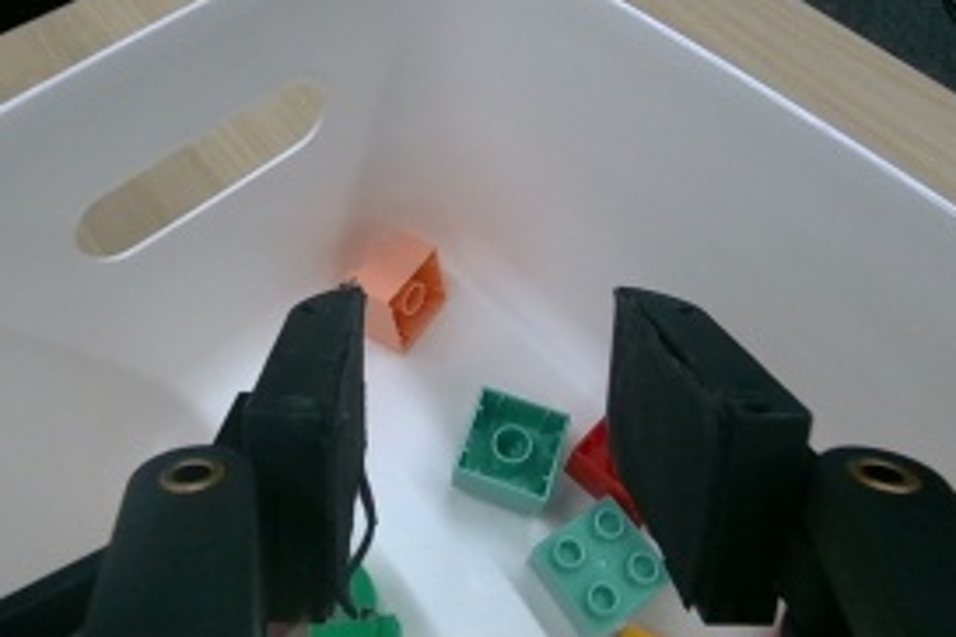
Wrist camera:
Determine the physical width of the green square plastic brick at 509,463. (Unit: inches)
Approx. 1.2 inches.
